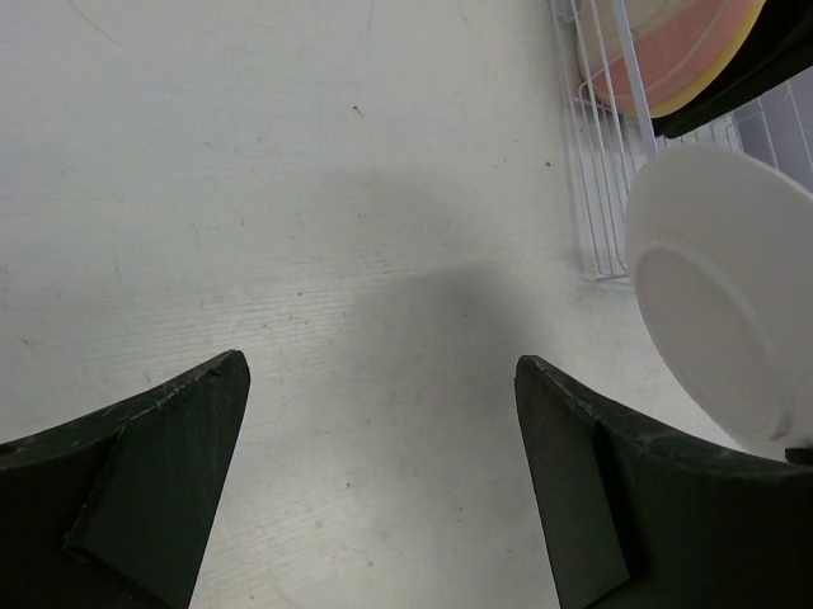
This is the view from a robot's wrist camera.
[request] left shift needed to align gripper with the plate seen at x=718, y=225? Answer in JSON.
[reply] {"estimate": false}
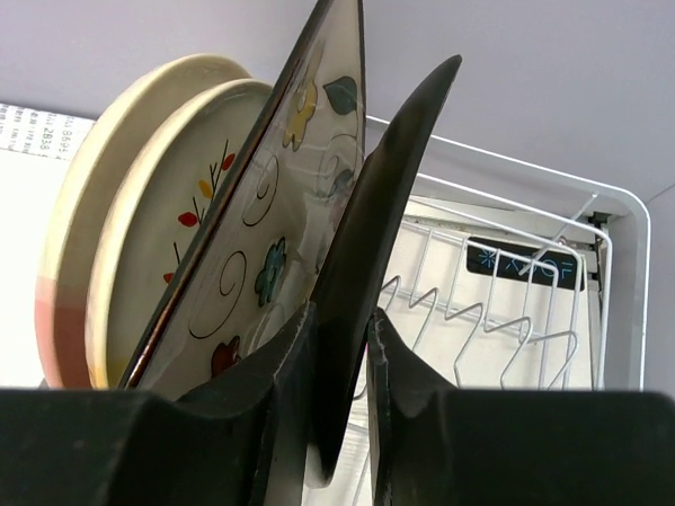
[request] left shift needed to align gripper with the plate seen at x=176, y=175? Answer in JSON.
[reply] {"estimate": true}
